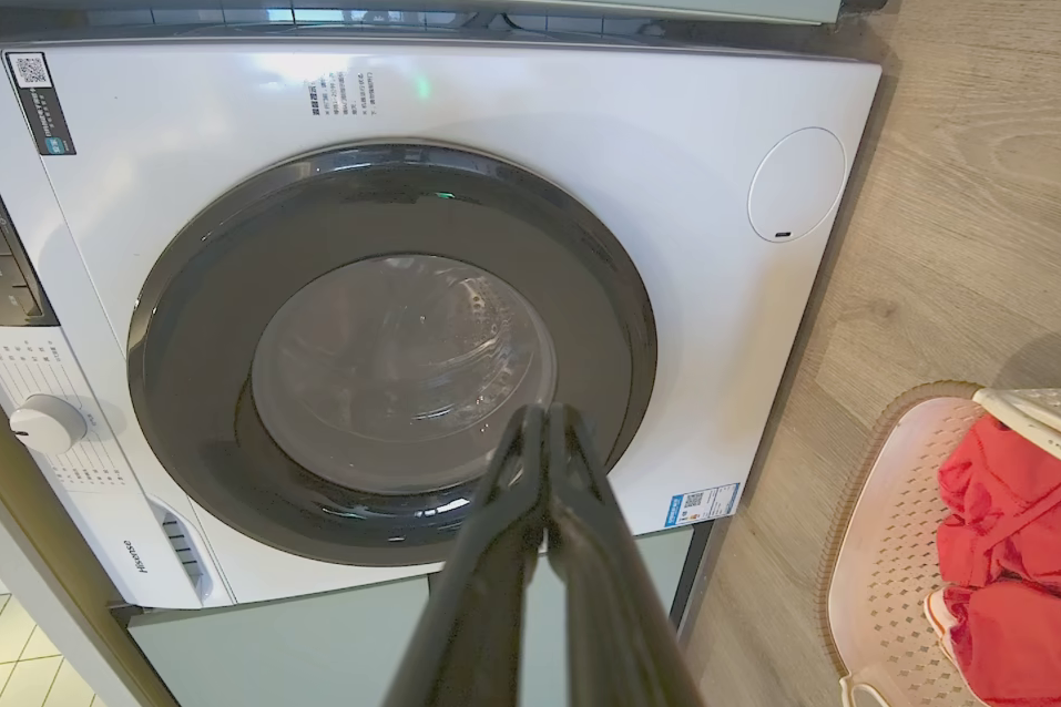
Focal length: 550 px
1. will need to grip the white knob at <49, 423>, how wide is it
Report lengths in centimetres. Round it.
6 centimetres.
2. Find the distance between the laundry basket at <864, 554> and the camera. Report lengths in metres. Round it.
0.46 metres.
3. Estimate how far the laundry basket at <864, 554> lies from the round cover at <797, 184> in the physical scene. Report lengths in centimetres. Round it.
35 centimetres.
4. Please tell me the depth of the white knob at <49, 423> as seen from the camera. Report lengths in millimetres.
482 millimetres.
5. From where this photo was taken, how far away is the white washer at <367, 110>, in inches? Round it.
17 inches.
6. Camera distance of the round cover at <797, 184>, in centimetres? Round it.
55 centimetres.
